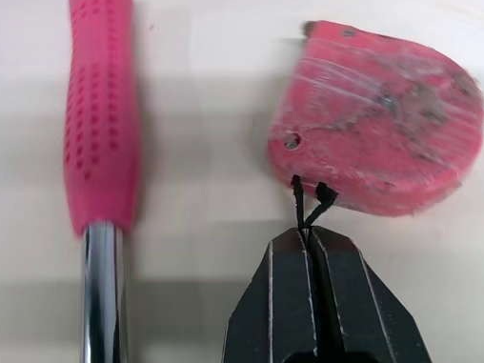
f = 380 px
the hammer at x=102, y=133 depth estimate ... 11 cm
Distance (the pink tape measure at x=382, y=133, the hammer at x=102, y=133) ... 8 cm
the pink tape measure at x=382, y=133 grip opening ... 5 cm
camera depth of the pink tape measure at x=382, y=133 ... 10 cm
